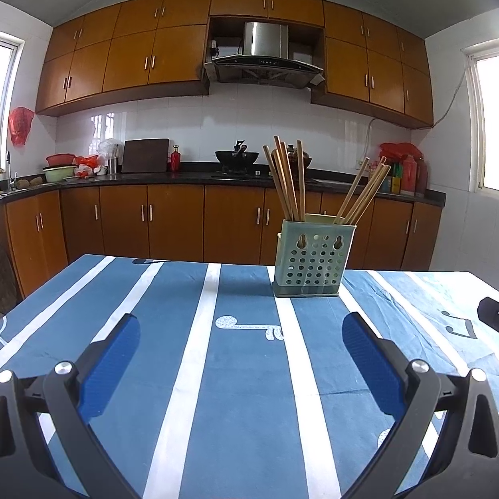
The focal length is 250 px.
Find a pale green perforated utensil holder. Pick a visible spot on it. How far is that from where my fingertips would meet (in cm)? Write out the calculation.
Where the fingertips would meet: at (241, 312), depth: about 13.1 cm
Pale green perforated utensil holder: at (310, 267), depth: about 43.2 cm
Forward = object depth - fingertip depth = 43.2 - 13.1 = 30.1 cm
Right of the fingertips: about 12.4 cm
Down from the fingertips: about 0.0 cm
Straight-line distance = sqrt(forward^2 + right^2 + down^2) = sqrt(30.1^2 + 12.4^2 + 0.0^2) = 32.6 cm
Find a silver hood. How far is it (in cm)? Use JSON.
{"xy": [264, 62], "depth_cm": 135.3}
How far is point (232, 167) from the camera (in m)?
1.713
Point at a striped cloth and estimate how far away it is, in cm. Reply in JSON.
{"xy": [242, 393], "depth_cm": 23.5}
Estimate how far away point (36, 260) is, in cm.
125.9
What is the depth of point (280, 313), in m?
0.396
